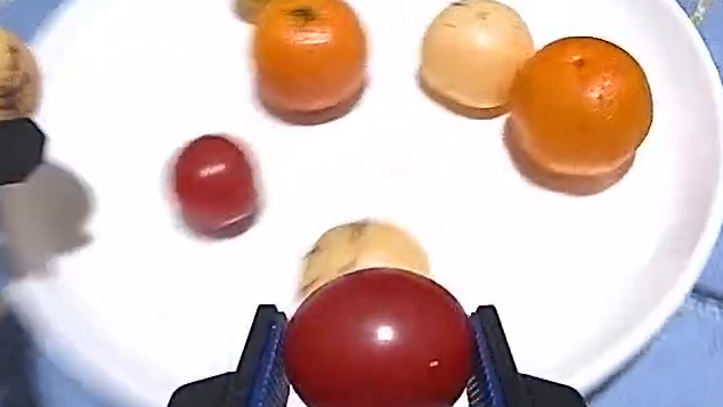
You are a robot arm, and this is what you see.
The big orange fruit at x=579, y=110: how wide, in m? It measures about 0.046 m.
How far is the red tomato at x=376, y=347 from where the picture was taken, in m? 0.103 m, roughly.
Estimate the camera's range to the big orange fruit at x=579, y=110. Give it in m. The camera is 0.213 m from the big orange fruit at x=579, y=110.
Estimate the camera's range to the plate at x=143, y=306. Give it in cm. 21.2 cm or so.
